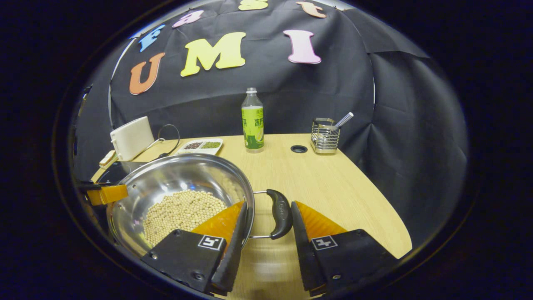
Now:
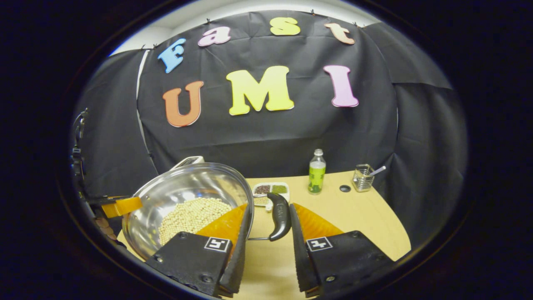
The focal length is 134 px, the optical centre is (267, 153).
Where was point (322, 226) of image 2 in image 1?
on the gripper
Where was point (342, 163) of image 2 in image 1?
[304, 125]
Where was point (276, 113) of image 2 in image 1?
[226, 71]
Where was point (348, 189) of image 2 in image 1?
[303, 150]
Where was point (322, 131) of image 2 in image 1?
[277, 86]
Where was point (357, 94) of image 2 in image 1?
[319, 54]
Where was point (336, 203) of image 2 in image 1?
[280, 163]
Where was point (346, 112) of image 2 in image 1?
[307, 70]
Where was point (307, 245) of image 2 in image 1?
on the gripper
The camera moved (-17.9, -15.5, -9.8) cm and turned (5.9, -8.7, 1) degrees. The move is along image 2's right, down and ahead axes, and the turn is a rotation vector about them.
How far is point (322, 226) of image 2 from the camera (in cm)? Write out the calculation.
In image 1: it moves with the camera, so can't triangulate
Estimated depth ≈ 8.6 cm
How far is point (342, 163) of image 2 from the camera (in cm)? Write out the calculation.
In image 1: (304, 125)
Lens distortion: too large to triangulate
Estimated depth ≈ 73.1 cm
